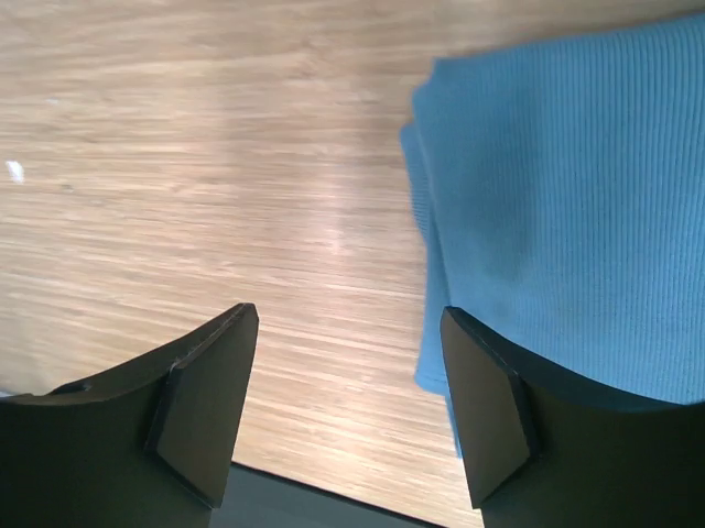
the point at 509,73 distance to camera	139 millimeters
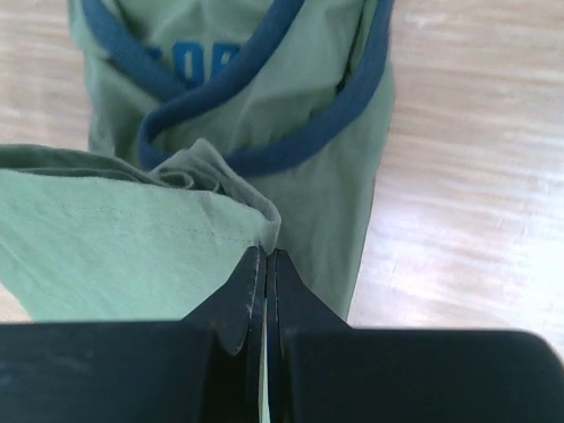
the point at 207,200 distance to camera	157 millimeters
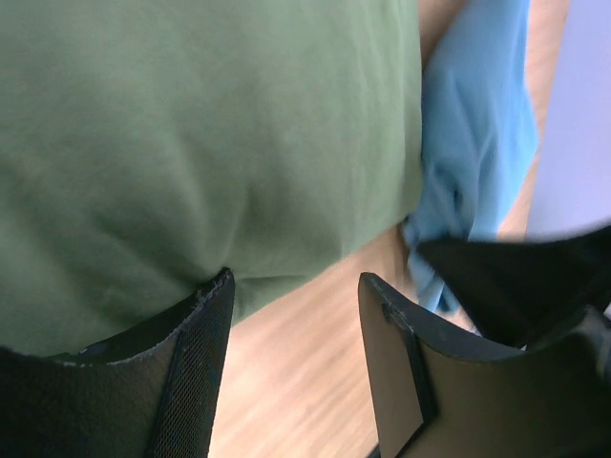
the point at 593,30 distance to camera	358 millimeters
